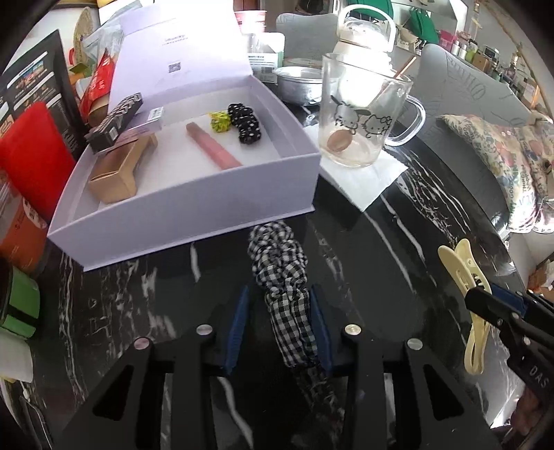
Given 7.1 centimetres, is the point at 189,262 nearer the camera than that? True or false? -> false
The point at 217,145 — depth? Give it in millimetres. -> ~203 millimetres
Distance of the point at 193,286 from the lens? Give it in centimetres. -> ~13.9 centimetres
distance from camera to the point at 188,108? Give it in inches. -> ~9.8 inches
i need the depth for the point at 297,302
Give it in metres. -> ~0.111 metres
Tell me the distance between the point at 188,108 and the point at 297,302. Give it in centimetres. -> ~29.5 centimetres
